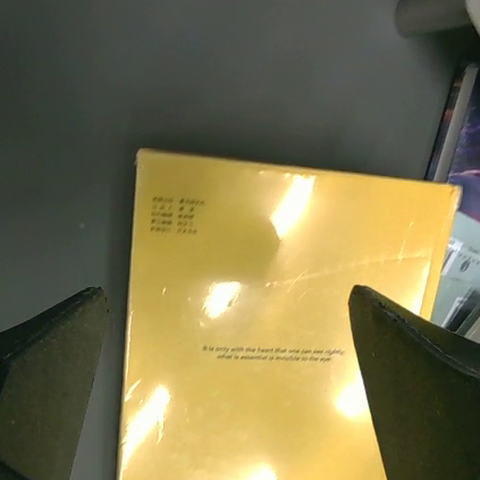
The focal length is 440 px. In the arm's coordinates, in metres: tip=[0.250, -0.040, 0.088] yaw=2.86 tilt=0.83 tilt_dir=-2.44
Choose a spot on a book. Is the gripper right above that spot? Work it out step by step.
Book: pixel (246, 415)
Where the gripper would land: (166, 263)
Gap right in the picture ≈ 0.035 m
Gap up in the picture ≈ -0.081 m
Picture right, in the arm's axes = (cos(yaw), sin(yaw)) = (cos(2.86), sin(2.86)) = (-0.961, 0.278)
Picture up, in the arm's axes = (-sin(yaw), cos(yaw)) = (-0.278, -0.961)
Move = gap right × picture right + gap up × picture up = 0.035 × (-0.961, 0.278) + (-0.081) × (-0.278, -0.961) = (-0.011, 0.088) m
New position = tip + move = (0.250, -0.040) + (-0.011, 0.088) = (0.239, 0.048) m
Distance to move = √((-0.011)² + 0.088²) = 0.089 m
Lined up (within 0.02 m)? 0.089 ≥ 0.02, so no
